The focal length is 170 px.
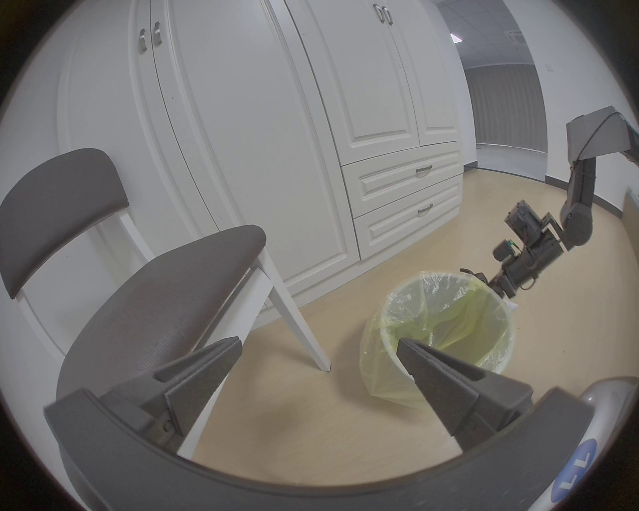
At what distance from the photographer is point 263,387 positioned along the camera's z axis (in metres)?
0.431

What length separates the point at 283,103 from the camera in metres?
0.356

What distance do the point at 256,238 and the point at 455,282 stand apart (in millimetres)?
372

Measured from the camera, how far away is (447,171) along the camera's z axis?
690 millimetres

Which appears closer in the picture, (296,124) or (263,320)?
(296,124)

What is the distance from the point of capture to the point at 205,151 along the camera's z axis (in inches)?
13.31

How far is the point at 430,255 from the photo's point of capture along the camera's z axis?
695 millimetres

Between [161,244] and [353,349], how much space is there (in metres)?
0.629

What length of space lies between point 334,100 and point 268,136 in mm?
230

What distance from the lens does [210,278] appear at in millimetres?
139

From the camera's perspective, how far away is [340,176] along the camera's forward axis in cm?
50.7

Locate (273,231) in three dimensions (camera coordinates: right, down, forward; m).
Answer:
(-0.135, -0.074, 0.500)

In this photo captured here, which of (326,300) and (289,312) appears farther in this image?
(326,300)

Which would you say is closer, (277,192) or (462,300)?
(462,300)

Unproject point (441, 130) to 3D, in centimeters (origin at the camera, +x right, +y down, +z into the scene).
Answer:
(56.6, -58.3, 58.2)

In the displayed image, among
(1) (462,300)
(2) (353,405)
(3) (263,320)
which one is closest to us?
(1) (462,300)

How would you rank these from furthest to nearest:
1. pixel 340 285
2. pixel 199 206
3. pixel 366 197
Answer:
pixel 340 285 → pixel 366 197 → pixel 199 206

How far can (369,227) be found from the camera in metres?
0.632

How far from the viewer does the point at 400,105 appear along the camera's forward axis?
18.51 inches

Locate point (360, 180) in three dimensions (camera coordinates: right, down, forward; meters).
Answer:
(0.138, -0.252, 0.538)

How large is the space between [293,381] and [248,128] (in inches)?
27.48

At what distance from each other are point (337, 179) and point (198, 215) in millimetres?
414

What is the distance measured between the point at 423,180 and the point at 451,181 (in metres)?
0.267
